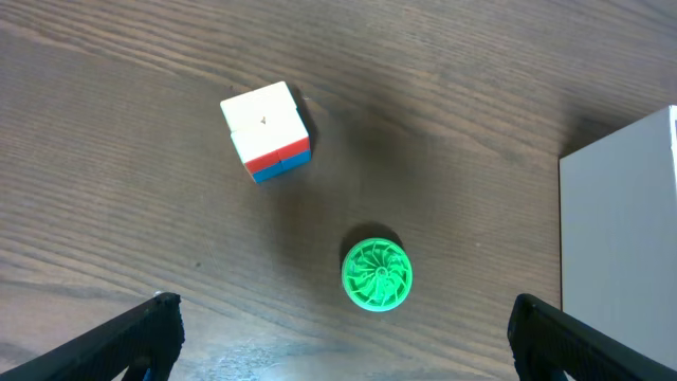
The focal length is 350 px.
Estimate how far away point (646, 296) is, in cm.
21.6
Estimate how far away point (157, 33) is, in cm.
30.8
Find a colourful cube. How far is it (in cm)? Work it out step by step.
Pixel: (269, 133)
Opposite edges: (252, 92), (284, 171)
Size in the image = √((284 − 252)² + (171 − 92)²) = 85 px
Real size ≈ 6.3 cm
Depth = focal length × real size / size in the image = 350 × 6.3 / 85 = 25.9 cm
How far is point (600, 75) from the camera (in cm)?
34.4
